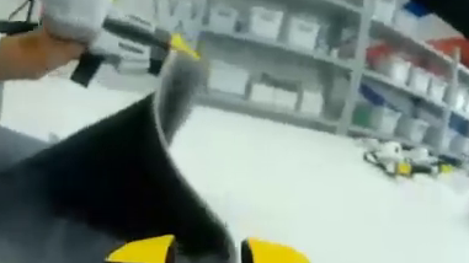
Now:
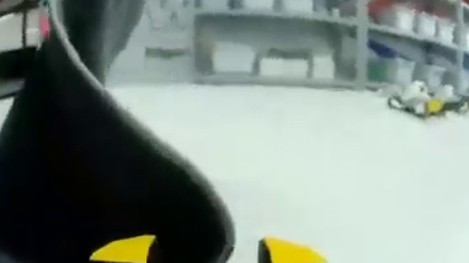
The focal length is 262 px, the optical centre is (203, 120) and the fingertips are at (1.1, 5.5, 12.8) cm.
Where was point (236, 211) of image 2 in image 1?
[232, 230]
